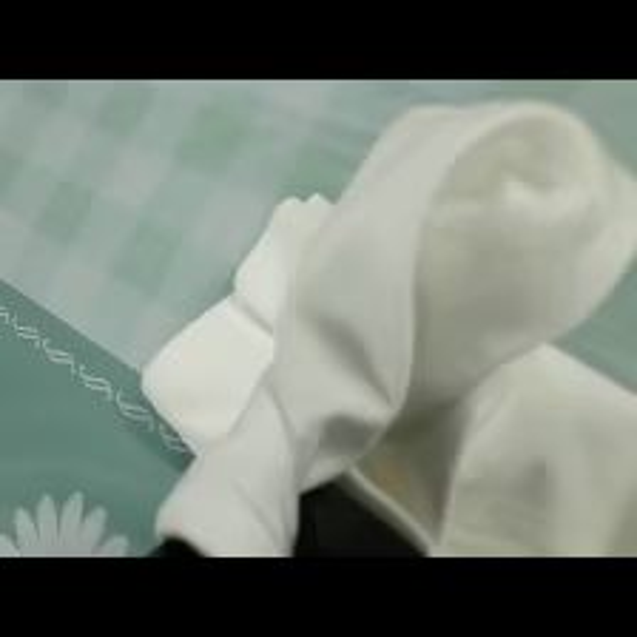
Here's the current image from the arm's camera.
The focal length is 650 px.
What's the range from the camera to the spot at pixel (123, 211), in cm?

39.7 centimeters

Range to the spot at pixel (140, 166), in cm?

40.0 centimeters

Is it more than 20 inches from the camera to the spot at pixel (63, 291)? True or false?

False

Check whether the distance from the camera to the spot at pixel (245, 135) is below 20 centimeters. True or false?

False

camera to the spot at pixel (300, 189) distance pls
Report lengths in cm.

34.0 centimeters

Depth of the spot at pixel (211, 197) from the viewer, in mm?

368 millimeters

